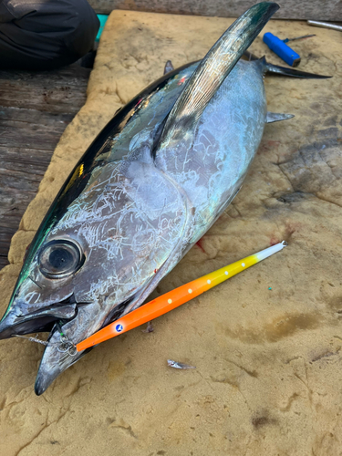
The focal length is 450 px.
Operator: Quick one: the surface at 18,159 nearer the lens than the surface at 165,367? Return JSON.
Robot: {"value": false}
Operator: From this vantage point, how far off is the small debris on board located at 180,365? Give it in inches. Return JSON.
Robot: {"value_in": 16}
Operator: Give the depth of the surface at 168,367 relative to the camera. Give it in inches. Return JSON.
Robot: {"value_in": 16}
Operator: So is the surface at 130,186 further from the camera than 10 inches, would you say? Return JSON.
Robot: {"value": true}
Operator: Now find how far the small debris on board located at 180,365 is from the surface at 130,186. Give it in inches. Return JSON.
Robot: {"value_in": 7}
